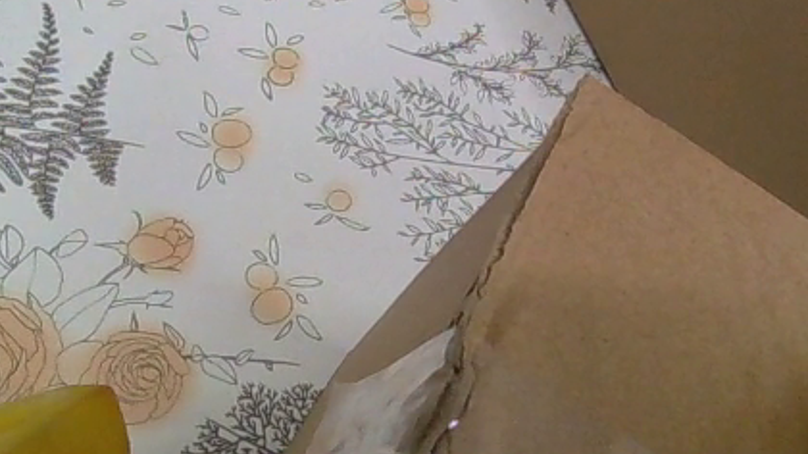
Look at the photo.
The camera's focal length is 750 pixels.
In the end effector frame, the vertical misalignment between the approach axis and the box seen at (593, 410) is 0.3 in up.
The box seen at (593, 410) has a depth from the camera of 3.3 in.
